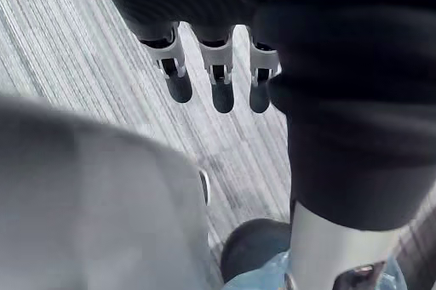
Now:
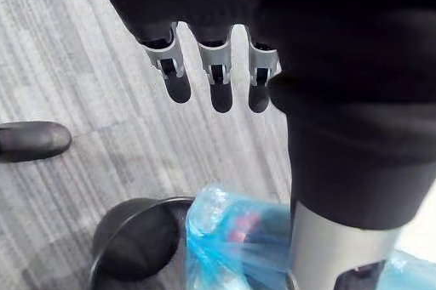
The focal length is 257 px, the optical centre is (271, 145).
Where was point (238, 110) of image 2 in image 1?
hidden
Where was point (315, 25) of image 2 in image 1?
on the gripper
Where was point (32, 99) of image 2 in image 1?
[154, 134]
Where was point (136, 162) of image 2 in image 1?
[242, 186]
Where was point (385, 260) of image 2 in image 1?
on the gripper
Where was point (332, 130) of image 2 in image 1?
on the gripper
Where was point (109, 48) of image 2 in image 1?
hidden
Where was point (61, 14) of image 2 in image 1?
hidden
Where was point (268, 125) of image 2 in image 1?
hidden
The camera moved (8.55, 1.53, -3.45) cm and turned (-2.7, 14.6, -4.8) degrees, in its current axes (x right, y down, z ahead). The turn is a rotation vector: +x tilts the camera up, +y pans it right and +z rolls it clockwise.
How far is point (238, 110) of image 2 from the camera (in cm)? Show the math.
Same point in image 1: hidden, so can't triangulate
Estimated depth ≈ 70.0 cm
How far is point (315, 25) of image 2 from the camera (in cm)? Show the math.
Same point in image 1: it moves with the camera, so can't triangulate
Estimated depth ≈ 5.5 cm
